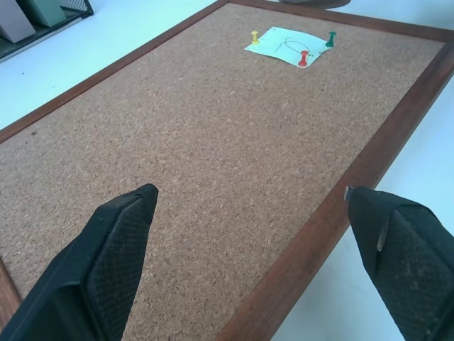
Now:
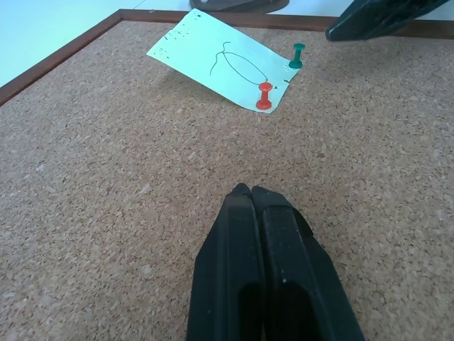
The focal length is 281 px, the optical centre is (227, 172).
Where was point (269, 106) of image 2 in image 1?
[305, 65]
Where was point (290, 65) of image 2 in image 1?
[326, 44]
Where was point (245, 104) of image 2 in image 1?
[292, 62]
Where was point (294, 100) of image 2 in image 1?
[320, 63]
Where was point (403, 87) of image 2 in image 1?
[386, 64]
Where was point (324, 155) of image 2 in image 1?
[324, 90]
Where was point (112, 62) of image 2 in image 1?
[220, 30]
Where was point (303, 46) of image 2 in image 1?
[335, 33]
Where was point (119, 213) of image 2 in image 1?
[219, 100]
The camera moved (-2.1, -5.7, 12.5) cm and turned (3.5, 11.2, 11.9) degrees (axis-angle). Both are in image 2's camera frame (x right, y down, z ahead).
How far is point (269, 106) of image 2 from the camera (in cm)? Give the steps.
In image 1: (305, 65)
Lens distortion: small
With the camera's turn undone = (305, 65) rotated by (-3.5, -11.2, -11.9) degrees = (227, 79)
Parallax in x = 227 − 269 = -42 px
Pixels from centre = 227 − 227 = 0 px
Depth = (focal length × move right − pixels from centre × move ahead) ÷ parallax = (281 × (-2.1) − 0 × 12.5) ÷ (-42) = (-590.1 − 0) ÷ (-42) = -590.1 ÷ (-42) = 14.1 cm
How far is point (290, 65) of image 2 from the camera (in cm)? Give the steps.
In image 1: (326, 44)
Lens distortion: small
With the camera's turn undone = (326, 44) rotated by (-3.5, -11.2, -11.9) degrees = (242, 58)
Parallax in x = 242 − 290 = -48 px
Pixels from centre = 242 − 227 = 15 px
Depth = (focal length × move right − pixels from centre × move ahead) ÷ parallax = (281 × (-2.1) − 15 × 12.5) ÷ (-48) = (-590.1 − 187.5) ÷ (-48) = -777.6 ÷ (-48) = 16.2 cm
